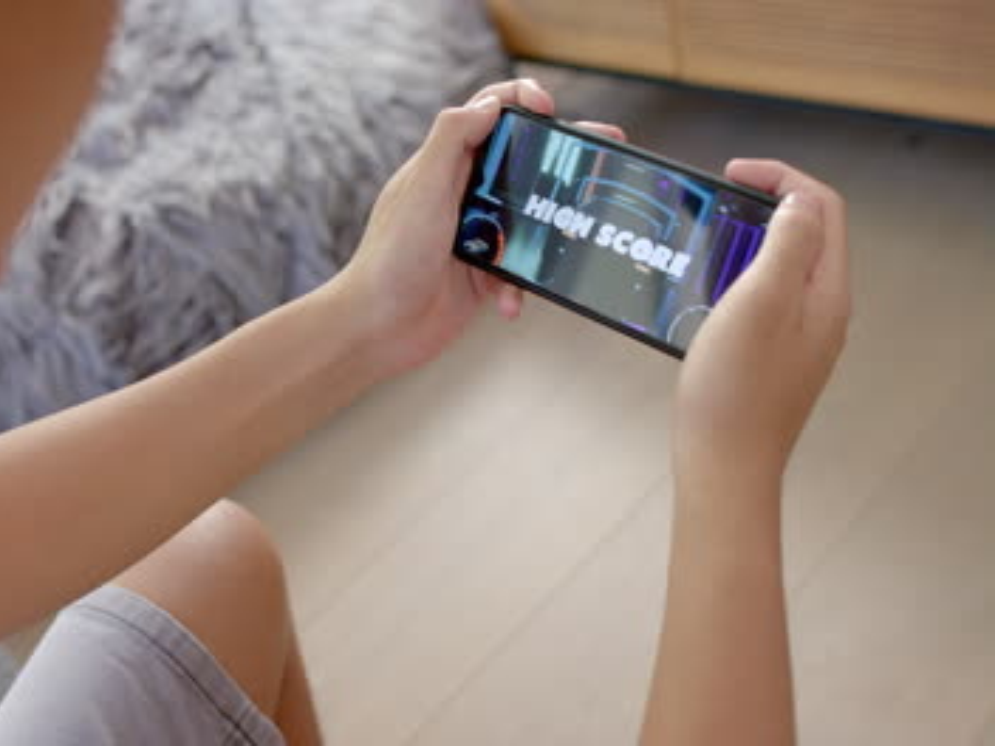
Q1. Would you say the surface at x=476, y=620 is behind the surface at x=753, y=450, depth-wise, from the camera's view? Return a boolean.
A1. true

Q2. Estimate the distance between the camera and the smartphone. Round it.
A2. about 39 inches

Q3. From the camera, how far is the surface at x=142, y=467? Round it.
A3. about 35 inches

